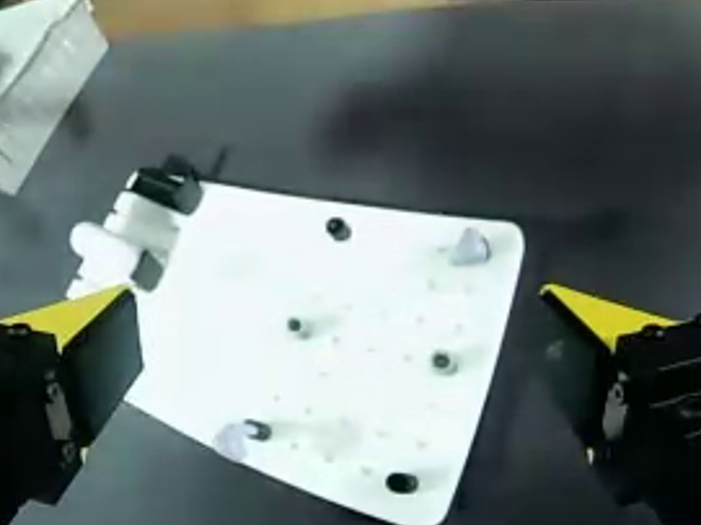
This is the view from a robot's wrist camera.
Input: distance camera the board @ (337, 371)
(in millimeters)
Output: The depth is 279 mm.
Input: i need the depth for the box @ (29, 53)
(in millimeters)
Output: Depth: 456 mm.
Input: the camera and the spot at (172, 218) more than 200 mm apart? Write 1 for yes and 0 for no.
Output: 1
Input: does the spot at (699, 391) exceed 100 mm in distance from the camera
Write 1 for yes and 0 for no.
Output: 0
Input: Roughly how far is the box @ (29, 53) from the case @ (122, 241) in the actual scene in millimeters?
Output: 297 mm
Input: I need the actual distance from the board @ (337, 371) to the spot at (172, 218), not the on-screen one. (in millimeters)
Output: I'd say 172 mm.
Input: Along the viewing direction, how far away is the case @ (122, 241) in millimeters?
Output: Close to 318 mm.
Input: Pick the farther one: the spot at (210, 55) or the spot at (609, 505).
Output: The spot at (210, 55), I'd say.
